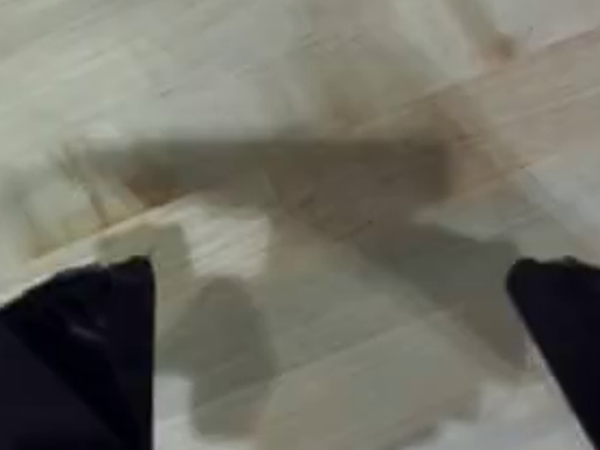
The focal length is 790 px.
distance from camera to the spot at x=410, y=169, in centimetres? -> About 37.1 centimetres
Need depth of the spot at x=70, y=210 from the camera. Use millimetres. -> About 353 millimetres
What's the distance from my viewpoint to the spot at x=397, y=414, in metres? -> About 0.369 metres
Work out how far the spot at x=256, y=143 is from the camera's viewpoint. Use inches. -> About 14.3 inches
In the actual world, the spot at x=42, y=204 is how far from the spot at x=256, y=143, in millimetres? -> About 103 millimetres
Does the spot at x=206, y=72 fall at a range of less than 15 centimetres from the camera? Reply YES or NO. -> NO
